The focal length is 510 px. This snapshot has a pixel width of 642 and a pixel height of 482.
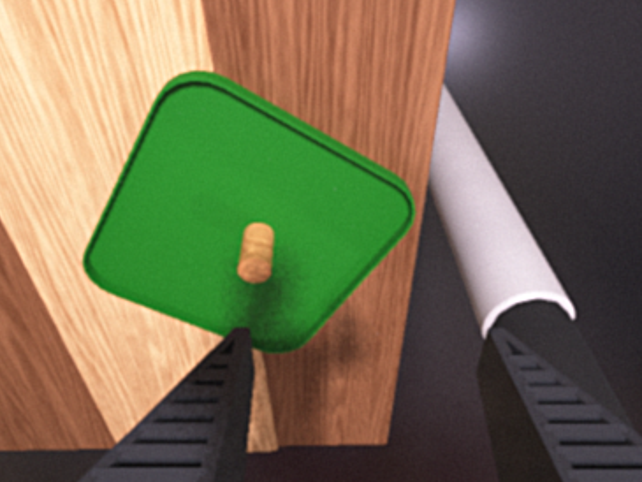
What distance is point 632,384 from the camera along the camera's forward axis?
7.010 feet

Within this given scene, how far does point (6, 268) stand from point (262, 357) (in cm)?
26.6

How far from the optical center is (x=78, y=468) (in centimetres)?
244.1

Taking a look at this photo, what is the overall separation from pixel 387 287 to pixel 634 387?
7.026 feet

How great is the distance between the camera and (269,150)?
403mm

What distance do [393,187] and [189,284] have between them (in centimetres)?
21.4

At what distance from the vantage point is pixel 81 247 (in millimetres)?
462

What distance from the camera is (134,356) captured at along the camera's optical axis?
556 millimetres

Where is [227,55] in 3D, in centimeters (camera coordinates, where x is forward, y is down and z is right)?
(35.9, -13.2, -6.6)

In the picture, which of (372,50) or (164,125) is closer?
(372,50)

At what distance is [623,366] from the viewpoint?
6.768 ft

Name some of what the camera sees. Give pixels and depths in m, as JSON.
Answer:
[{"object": "cylinder", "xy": [255, 254], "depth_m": 0.413}, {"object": "tray", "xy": [231, 183], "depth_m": 0.421}]

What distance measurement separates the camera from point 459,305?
182.5 cm

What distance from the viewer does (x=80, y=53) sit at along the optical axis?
35.6 centimetres

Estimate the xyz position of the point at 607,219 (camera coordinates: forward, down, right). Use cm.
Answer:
(160.3, -7.0, 89.9)

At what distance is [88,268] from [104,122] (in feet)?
0.48

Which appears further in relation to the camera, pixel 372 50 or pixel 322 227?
pixel 322 227
